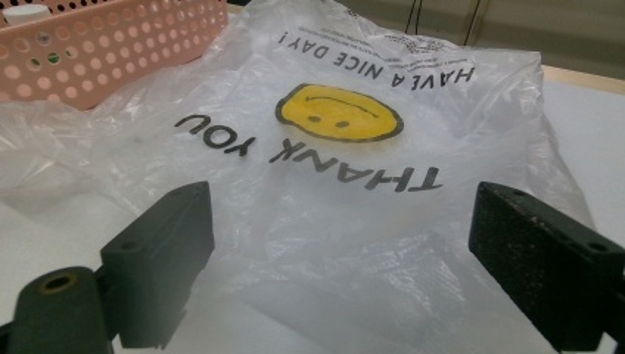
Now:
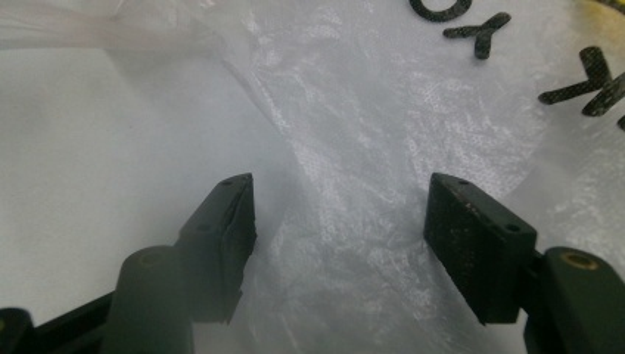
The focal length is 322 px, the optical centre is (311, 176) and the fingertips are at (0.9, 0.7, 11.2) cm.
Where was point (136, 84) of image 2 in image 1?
[34, 218]
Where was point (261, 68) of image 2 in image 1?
[122, 188]
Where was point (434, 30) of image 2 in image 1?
[219, 151]
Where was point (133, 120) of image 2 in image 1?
[33, 238]
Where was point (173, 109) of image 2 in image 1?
[65, 224]
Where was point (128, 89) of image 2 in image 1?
[28, 221]
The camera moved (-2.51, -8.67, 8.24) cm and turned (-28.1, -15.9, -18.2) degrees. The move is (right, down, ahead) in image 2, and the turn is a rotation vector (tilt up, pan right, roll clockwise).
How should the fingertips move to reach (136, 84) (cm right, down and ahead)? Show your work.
Match in image 1: (34, 218)
Lens distortion: small
Without the rotation = (34, 218) rotated by (28.1, 15.9, 18.2) degrees = (166, -10)
Parallax in y = -10 - 84 = -94 px
Pixels from centre = -10 - 176 = -186 px
Depth = (focal length × move down - pixels from centre × move ahead) / parallax = (322 × (-8.67) - (-186) × 8.24) / (-94) = (-2791.74 - (-1532.64)) / (-94) = -1259.1 / (-94) = 13.4 cm
Right of the camera = (x - centre x) × depth / focal length = (136 - 311) × 13.4 / 322 = -7.3 cm
Down from the camera = (y - centre y) × depth / focal length = (84 - 176) × 13.4 / 322 = -3.8 cm
From the fingertips = (right, down, depth) - fingertips = (-7.3, -3.8, 13.4) - (0.9, 0.7, 11.2) = (-8.2, -4.5, 2.2) cm
Between the fingers? no
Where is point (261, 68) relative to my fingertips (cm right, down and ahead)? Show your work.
Match in image 1: (122, 188)
Lens distortion: small
Without the rotation = (122, 188) rotated by (28.1, 15.9, 18.2) degrees = (241, -21)
Parallax in y = -21 - 68 = -89 px
Pixels from centre = -21 - 176 = -197 px
Depth = (focal length × move down - pixels from centre × move ahead) / parallax = (322 × (-8.67) - (-197) × 8.24) / (-89) = (-2791.74 - (-1623.28)) / (-89) = -1168.46 / (-89) = 13.1 cm
Right of the camera = (x - centre x) × depth / focal length = (261 - 311) × 13.1 / 322 = -2.0 cm
Down from the camera = (y - centre y) × depth / focal length = (68 - 176) × 13.1 / 322 = -4.4 cm
From the fingertips = (right, down, depth) - fingertips = (-2.0, -4.4, 13.1) - (0.9, 0.7, 11.2) = (-2.9, -5.1, 1.9) cm
Between the fingers? no
